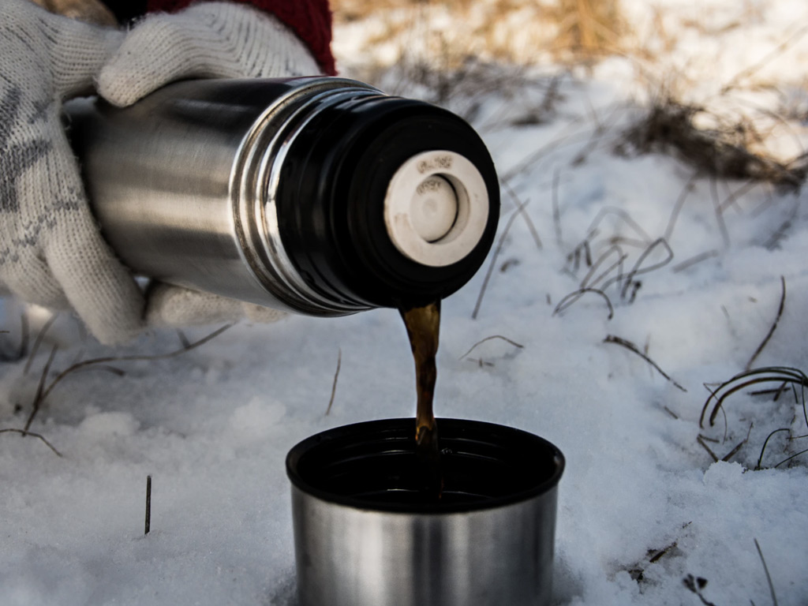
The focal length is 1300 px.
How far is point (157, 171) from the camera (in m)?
0.41
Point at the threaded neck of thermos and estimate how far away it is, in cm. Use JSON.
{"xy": [386, 203], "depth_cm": 32.4}
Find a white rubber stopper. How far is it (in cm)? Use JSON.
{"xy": [436, 207], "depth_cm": 33.6}
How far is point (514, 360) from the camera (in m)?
0.50
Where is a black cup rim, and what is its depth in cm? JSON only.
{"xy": [446, 435], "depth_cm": 38.1}
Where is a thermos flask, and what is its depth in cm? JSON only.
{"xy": [289, 193], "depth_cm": 34.2}
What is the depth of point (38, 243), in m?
0.44
